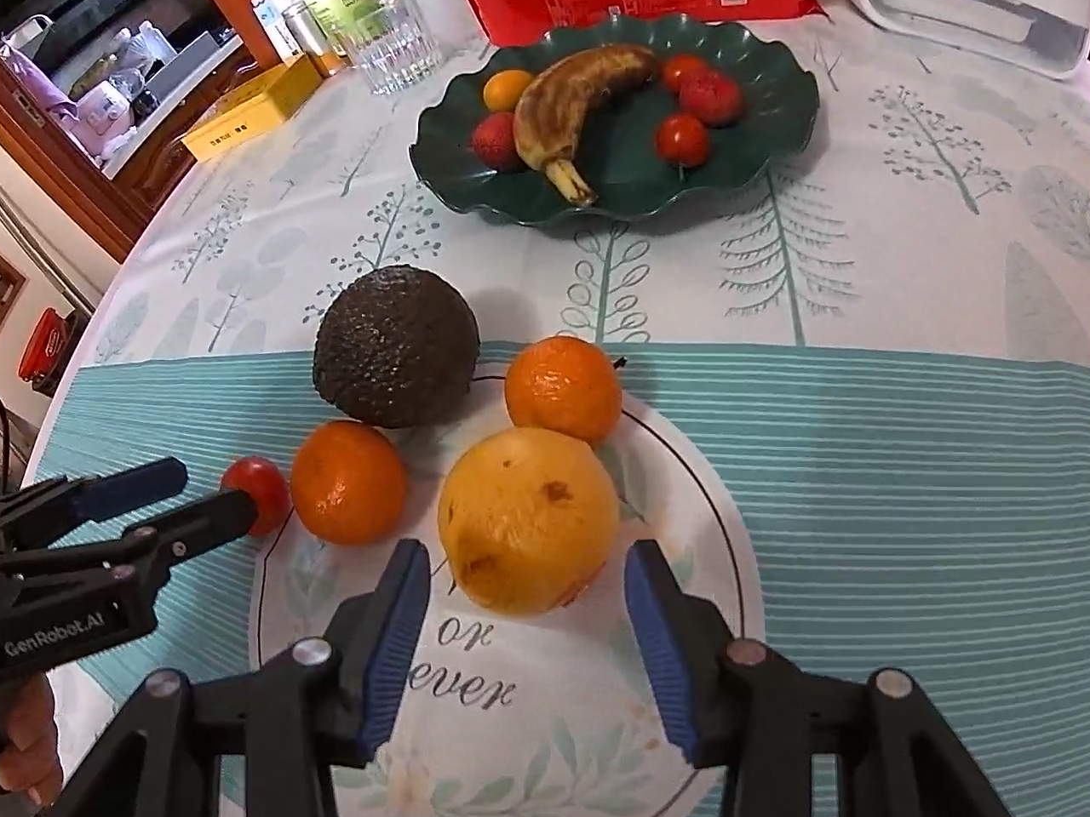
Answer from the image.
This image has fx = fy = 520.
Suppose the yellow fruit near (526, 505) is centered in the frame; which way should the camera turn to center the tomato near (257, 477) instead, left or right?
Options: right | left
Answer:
left
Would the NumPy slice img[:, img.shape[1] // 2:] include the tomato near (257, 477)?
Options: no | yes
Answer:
no
